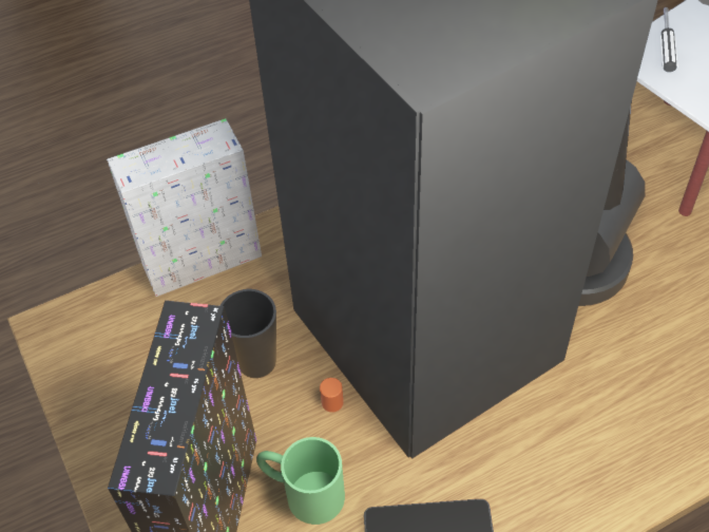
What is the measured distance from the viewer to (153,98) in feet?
8.197

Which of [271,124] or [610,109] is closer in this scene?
[610,109]

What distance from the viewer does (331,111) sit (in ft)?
2.861

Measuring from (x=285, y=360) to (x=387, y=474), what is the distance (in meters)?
0.199

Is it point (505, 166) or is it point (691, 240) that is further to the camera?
point (691, 240)

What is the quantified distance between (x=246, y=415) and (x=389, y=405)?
0.528ft

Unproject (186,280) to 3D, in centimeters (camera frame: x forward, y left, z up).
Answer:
(133.7, 22.0, -1.9)

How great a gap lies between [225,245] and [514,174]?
544 millimetres

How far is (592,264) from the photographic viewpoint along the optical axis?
1233 millimetres

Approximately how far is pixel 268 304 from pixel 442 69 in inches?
20.20

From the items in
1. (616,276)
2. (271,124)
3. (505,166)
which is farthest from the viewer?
(616,276)

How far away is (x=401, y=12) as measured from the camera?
799mm

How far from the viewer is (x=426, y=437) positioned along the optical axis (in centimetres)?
116.7

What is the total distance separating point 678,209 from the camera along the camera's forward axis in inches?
54.77

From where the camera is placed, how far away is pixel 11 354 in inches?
81.69

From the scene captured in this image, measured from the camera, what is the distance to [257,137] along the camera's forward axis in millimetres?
2410

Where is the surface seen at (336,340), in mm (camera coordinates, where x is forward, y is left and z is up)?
(1212, 22, -88)
